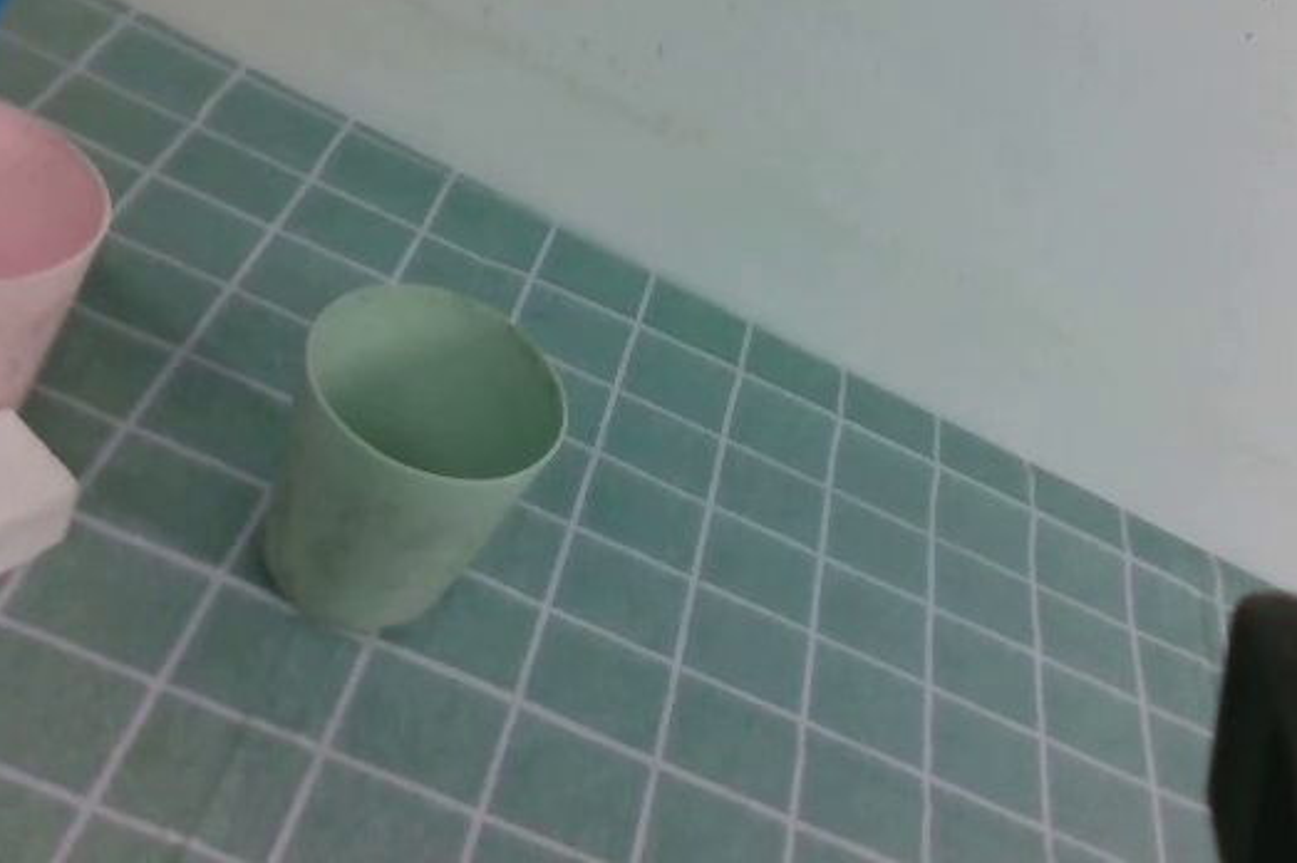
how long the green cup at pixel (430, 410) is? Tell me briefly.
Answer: It's 10.6 centimeters long.
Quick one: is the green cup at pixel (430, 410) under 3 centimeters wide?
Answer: Nope
